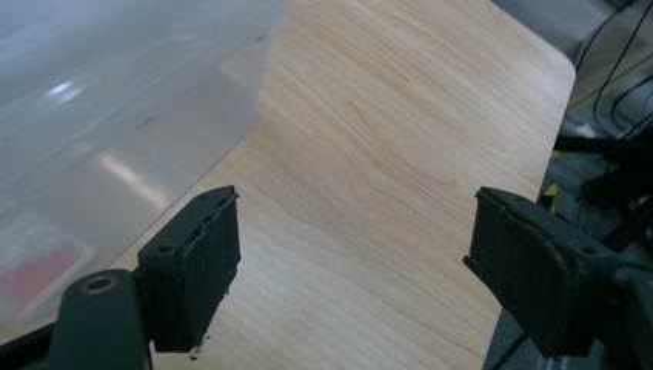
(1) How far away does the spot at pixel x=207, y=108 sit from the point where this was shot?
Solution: The image puts the spot at pixel x=207, y=108 at a depth of 15.1 centimeters.
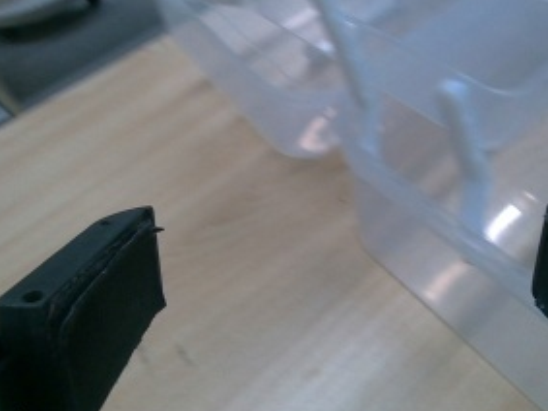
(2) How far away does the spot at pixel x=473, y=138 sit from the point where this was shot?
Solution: The image puts the spot at pixel x=473, y=138 at a depth of 30.7 centimeters.
